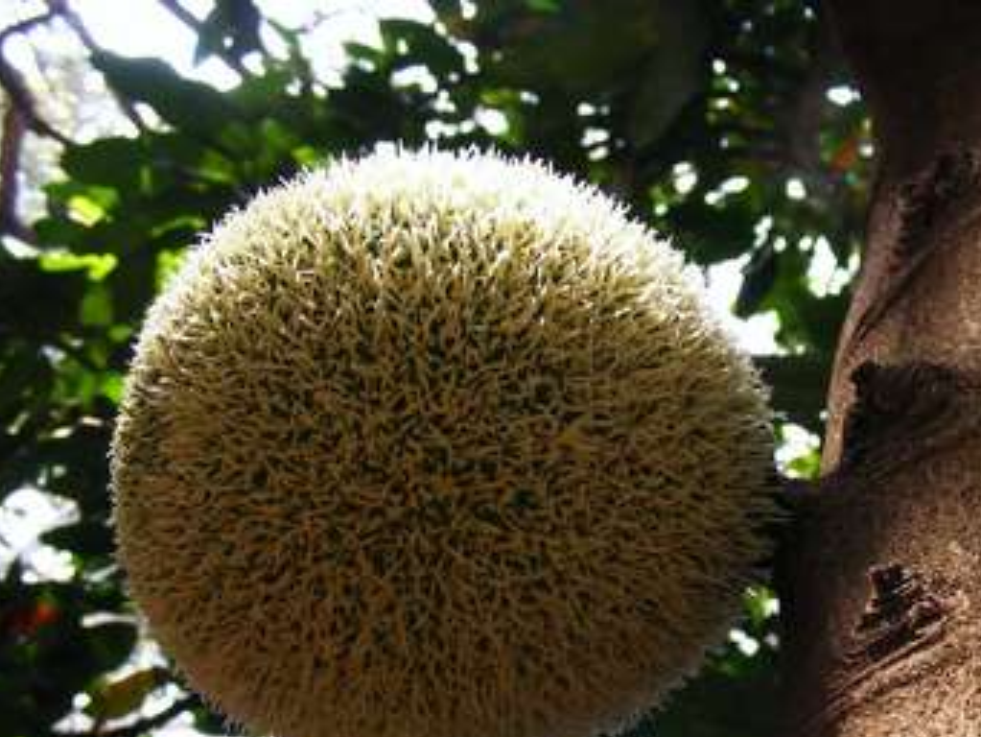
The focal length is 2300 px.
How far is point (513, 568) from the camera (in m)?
0.720
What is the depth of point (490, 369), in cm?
72.4
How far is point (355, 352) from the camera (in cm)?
72.4
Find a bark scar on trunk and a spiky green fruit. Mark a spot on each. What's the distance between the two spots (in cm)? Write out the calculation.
Bark scar on trunk: pixel (904, 413), depth ~ 69.7 cm
Spiky green fruit: pixel (435, 464), depth ~ 71.8 cm
Gap in the image plane ~ 14.5 cm
Depth gap = 71.8 - 69.7 = 2.1 cm
Total distance = sqrt(gap in the image plane**2 + depth gap**2) = sqrt(14.5**2 + 2.1**2) = 14.7 cm
